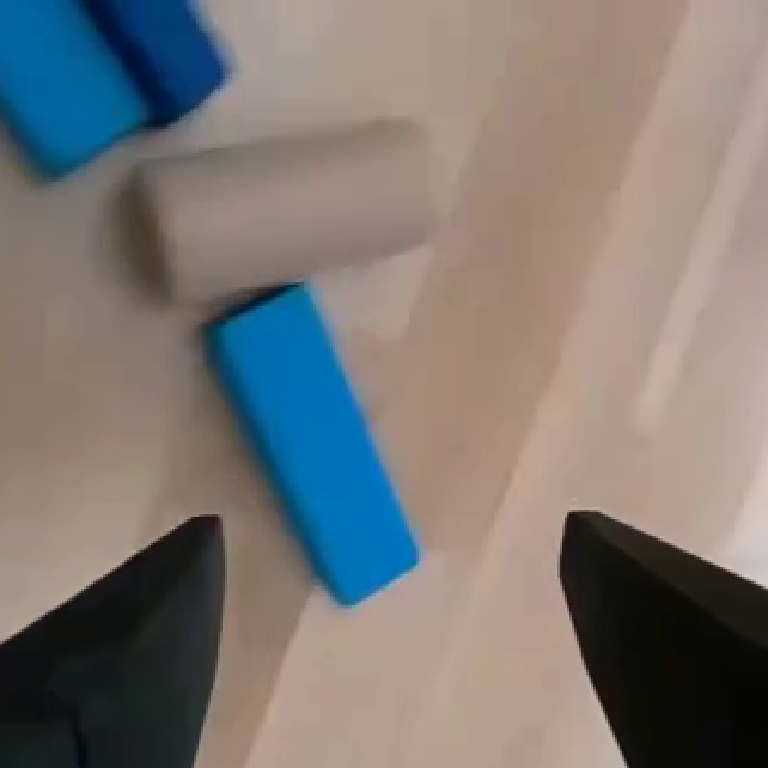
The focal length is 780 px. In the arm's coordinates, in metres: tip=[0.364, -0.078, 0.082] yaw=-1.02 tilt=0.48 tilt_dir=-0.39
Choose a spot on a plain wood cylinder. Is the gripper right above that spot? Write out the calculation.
Plain wood cylinder: at (283, 202)
Where the gripper would land: (218, 482)
Gap right in the picture ≈ 0.005 m
Gap up in the picture ≈ 0.060 m
Picture right, in the arm's axes = (cos(yaw), sin(yaw)) = (cos(-1.02), sin(-1.02)) = (0.523, -0.852)
Picture up, in the arm's axes = (-sin(yaw), cos(yaw)) = (0.852, 0.523)
Move = gap right × picture right + gap up × picture up = 0.005 × (0.523, -0.852) + 0.060 × (0.852, 0.523) = (0.054, 0.027) m
New position = tip + move = (0.364, -0.078) + (0.054, 0.027) = (0.418, -0.051) m
Length of the move = √(0.054² + 0.027²) = 0.060 m
Lined up (within 0.02 m)? 0.060 ≥ 0.02, so no
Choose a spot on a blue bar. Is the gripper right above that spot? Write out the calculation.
Blue bar: at (312, 443)
Where the gripper would land: (218, 482)
Gap right in the picture ≈ 0.018 m
Gap up in the picture ≈ 0.010 m
Picture right, in the arm's axes = (cos(yaw), sin(yaw)) = (cos(-1.02), sin(-1.02)) = (0.523, -0.852)
Picture up, in the arm's axes = (-sin(yaw), cos(yaw)) = (0.852, 0.523)
Move = gap right × picture right + gap up × picture up = 0.018 × (0.523, -0.852) + 0.010 × (0.852, 0.523) = (0.018, -0.010) m
New position = tip + move = (0.364, -0.078) + (0.018, -0.010) = (0.382, -0.088) m
Length of the move = √(0.018² + (-0.010)²) = 0.021 m
Lined up (within 0.02 m)? 0.021 ≥ 0.02, so no
